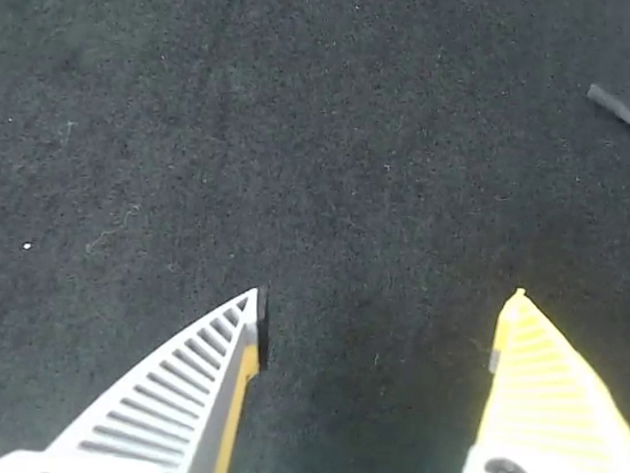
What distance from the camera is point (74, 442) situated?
0.082 m

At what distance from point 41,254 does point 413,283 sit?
5.71 inches

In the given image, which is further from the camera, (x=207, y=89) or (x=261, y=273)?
(x=207, y=89)

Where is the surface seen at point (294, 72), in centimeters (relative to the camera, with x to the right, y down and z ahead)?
(-1.0, -7.7, 24.2)

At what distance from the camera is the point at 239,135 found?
0.226 m

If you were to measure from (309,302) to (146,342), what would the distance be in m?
0.062

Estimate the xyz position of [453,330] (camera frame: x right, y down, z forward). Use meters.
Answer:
(0.053, 0.036, 0.200)

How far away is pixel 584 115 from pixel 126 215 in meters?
0.213

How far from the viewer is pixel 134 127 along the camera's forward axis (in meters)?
0.223

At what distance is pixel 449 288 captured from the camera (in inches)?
8.15

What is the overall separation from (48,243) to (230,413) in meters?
0.135

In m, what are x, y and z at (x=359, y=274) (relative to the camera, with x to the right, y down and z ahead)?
(0.018, 0.015, 0.206)

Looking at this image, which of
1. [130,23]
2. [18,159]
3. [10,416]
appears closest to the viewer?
[10,416]

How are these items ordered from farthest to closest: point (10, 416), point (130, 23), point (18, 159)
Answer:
1. point (130, 23)
2. point (18, 159)
3. point (10, 416)

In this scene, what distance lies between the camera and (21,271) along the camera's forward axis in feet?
0.636

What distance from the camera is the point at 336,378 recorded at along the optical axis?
190mm

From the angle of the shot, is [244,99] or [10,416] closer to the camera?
[10,416]

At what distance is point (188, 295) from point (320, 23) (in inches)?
5.93

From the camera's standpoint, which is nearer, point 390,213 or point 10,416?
point 10,416

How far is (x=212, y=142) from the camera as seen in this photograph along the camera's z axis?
22.4cm

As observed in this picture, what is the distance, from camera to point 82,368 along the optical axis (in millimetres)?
183

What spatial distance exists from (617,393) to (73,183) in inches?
8.89

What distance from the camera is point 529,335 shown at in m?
0.111
